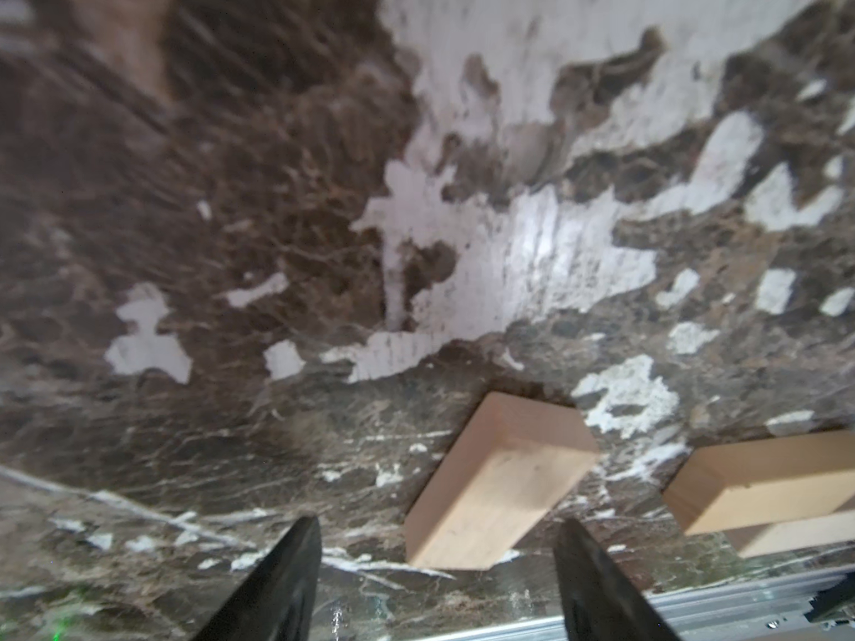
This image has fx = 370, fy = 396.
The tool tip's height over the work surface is 2 cm.
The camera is 6 cm above the work surface.
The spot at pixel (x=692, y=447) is 0 cm above the work surface.
